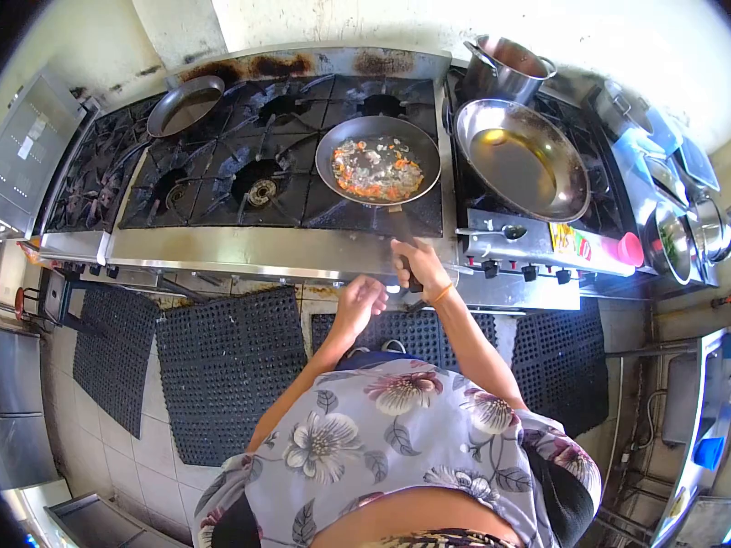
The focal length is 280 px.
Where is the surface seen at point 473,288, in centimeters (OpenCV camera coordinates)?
(36.9, 4.7, 91.9)

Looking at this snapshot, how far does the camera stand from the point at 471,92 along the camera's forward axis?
26.94 inches

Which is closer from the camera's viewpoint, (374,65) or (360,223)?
(360,223)

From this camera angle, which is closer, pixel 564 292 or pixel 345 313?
pixel 345 313

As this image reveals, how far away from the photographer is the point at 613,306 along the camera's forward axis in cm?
131.2

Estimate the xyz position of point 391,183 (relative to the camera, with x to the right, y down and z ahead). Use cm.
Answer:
(5.2, -18.4, 55.6)

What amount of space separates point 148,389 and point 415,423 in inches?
72.05

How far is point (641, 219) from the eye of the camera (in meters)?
0.638

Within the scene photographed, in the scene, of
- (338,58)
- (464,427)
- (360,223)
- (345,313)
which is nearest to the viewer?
(464,427)

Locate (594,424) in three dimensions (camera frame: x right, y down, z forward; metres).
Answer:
(1.630, 1.069, 1.293)

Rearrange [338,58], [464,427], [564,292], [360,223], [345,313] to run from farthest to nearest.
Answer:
1. [564,292]
2. [338,58]
3. [360,223]
4. [345,313]
5. [464,427]

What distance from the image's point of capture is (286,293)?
1388 millimetres

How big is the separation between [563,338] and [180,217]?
1.888 metres

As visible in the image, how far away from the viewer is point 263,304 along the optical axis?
1363 millimetres

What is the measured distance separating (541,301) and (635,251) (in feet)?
1.355

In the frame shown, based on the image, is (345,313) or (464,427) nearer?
(464,427)

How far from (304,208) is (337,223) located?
0.287ft

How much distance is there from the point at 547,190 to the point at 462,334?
50.9 cm

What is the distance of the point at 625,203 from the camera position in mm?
673

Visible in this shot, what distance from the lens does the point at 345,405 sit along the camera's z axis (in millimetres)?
237

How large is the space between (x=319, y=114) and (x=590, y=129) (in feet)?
3.515

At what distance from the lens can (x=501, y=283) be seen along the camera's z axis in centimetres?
90.2

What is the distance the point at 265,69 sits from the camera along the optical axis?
2.326 feet
